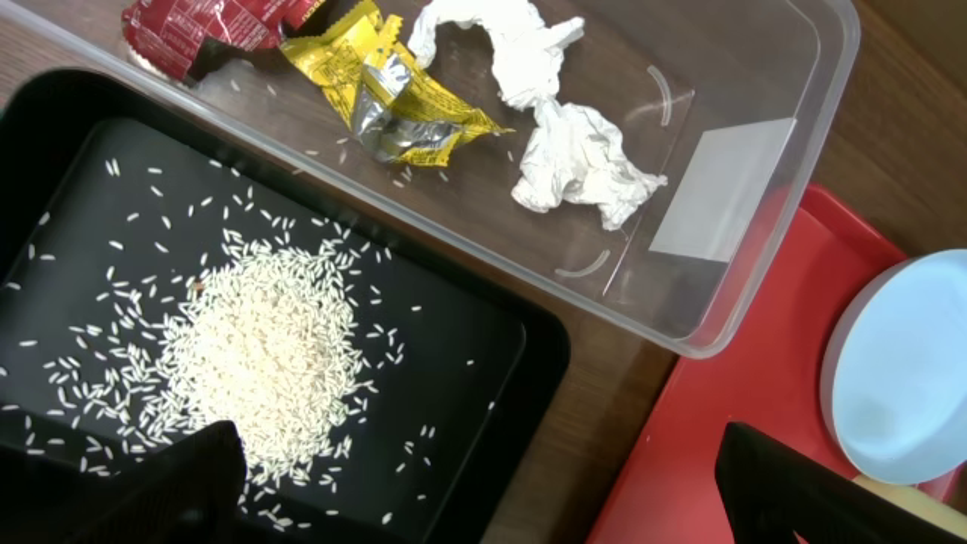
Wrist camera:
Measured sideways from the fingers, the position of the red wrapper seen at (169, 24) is 14 centimeters to the left.
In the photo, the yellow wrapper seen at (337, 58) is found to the left of the gripper.
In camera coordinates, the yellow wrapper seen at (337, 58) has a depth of 25 centimeters.
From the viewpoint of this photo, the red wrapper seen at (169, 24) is 21 centimeters away.
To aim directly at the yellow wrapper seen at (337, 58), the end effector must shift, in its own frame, up.
